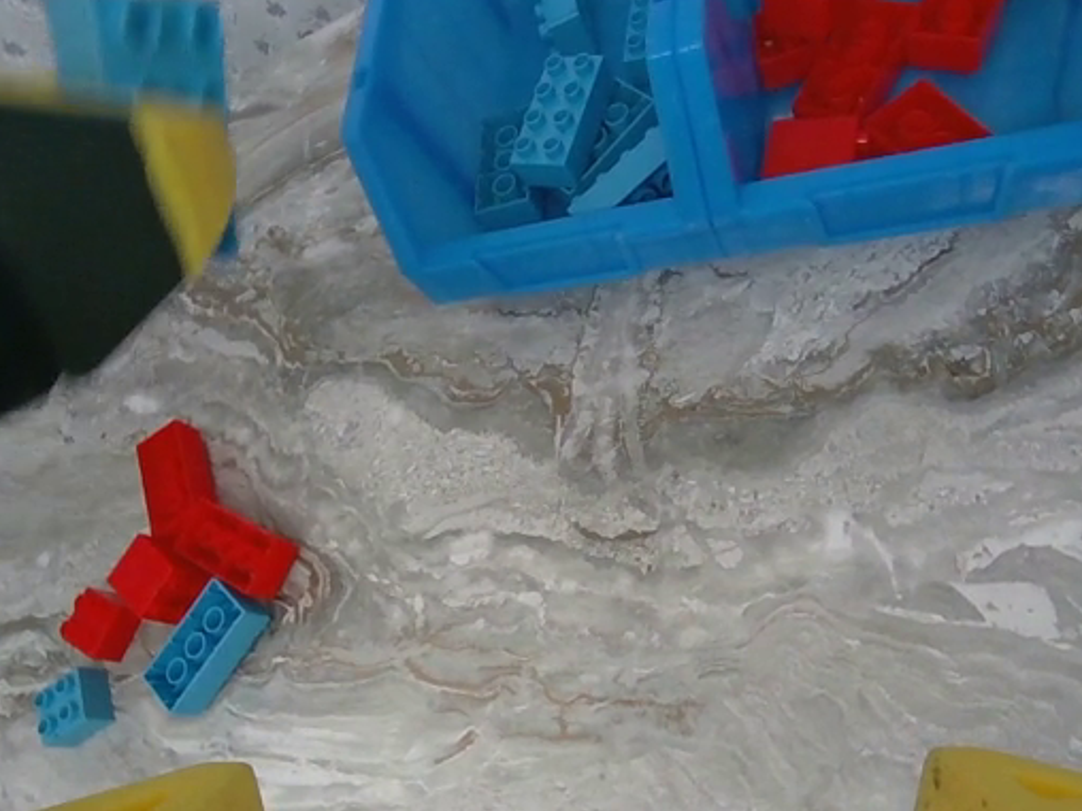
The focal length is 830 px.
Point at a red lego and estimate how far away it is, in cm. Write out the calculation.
Position in the image: (158, 584)
Edges: (120, 560), (189, 606)
Span in the image = sqrt((189 - 120)^2 + (606 - 560)^2) = 83 px
Physical span: about 4.6 cm
Depth = focal length * physical span / span in the image = 830 * 4.6 / 83 = 46.0 cm
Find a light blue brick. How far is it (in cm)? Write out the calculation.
Position in the image: (224, 626)
Edges: (165, 704), (244, 596)
Span in the image = sqrt((244 - 165)^2 + (704 - 596)^2) = 134 px
Physical span: about 7.0 cm
Depth = focal length * physical span / span in the image = 830 * 7.0 / 134 = 43.4 cm
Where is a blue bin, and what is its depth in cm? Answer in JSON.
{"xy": [452, 52], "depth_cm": 43.6}
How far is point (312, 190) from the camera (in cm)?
53.3
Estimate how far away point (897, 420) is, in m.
0.345
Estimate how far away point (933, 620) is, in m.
0.315
